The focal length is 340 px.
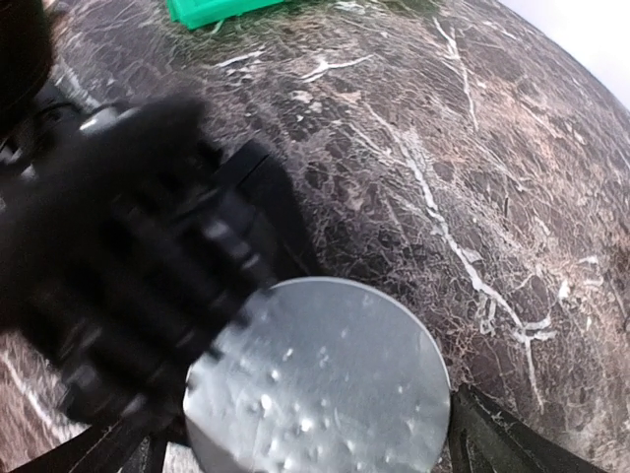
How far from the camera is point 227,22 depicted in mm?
271

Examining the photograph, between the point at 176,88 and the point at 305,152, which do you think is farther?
the point at 176,88

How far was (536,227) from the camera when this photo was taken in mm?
191

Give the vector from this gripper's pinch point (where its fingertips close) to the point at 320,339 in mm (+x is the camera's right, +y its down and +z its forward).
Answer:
(4, -21, 6)

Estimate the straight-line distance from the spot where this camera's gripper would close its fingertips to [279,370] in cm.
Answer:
1.5

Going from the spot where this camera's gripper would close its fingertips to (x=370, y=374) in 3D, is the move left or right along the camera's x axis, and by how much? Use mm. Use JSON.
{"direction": "right", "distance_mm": 19}

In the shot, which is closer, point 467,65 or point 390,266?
point 390,266

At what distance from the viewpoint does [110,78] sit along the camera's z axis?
0.24 meters

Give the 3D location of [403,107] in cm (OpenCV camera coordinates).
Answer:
(7.1, -9.4, 22.8)

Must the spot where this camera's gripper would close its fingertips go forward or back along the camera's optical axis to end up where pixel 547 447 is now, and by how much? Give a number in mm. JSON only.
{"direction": "back", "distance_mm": 41}

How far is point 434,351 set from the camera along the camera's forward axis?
9.8 centimetres

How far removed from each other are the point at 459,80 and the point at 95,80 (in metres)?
0.32

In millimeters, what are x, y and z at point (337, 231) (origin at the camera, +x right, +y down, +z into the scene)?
(17, -3, 185)

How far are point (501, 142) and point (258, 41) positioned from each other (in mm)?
216

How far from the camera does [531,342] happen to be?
0.16 meters

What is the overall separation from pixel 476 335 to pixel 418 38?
0.27m

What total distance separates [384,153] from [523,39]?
0.950ft

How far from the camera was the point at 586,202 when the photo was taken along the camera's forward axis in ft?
0.67

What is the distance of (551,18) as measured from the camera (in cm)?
31.0

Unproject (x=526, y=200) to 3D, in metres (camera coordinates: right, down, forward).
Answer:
(0.153, -0.025, 0.199)

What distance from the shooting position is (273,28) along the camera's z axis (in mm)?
267

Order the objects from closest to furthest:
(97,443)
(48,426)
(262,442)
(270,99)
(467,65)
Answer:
1. (97,443)
2. (262,442)
3. (48,426)
4. (270,99)
5. (467,65)

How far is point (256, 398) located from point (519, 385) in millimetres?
150

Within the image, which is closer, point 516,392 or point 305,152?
point 516,392

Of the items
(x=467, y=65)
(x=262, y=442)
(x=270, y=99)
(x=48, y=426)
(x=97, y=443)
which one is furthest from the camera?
(x=467, y=65)

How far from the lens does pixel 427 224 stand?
7.43 inches

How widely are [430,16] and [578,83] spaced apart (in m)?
0.19
